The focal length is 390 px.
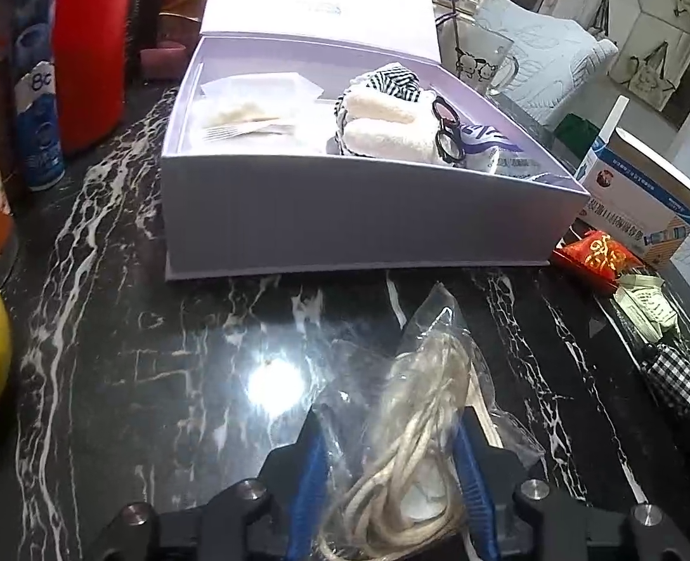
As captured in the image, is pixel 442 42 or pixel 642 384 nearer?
pixel 642 384

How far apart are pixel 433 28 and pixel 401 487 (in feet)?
1.312

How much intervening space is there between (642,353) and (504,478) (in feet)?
0.628

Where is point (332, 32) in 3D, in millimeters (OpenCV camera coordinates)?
(-17, -218, 293)

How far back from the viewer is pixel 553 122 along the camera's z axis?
1.804 feet

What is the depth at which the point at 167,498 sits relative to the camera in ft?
0.319

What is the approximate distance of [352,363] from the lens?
148 millimetres

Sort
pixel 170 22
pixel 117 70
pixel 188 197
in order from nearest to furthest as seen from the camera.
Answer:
pixel 188 197, pixel 117 70, pixel 170 22

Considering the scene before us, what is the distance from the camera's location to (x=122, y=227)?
0.174 m

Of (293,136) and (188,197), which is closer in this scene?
(188,197)

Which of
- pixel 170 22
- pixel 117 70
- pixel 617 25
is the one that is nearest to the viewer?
pixel 117 70

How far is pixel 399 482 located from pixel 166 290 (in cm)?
11.9

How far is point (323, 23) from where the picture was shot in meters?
0.290

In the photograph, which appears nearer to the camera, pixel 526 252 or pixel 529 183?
pixel 529 183

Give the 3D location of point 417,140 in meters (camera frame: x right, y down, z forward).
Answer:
(0.034, -0.069, 0.180)

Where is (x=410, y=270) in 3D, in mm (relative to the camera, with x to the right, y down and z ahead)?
(33, -5, 194)

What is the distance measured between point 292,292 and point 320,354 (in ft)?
0.107

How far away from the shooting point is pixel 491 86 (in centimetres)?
42.5

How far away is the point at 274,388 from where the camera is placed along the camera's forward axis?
13.4 centimetres

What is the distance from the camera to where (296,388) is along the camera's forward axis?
13.6 cm

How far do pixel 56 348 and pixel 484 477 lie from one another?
0.155 meters

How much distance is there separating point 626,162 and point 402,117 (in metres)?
0.210

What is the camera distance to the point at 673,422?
15.5 cm
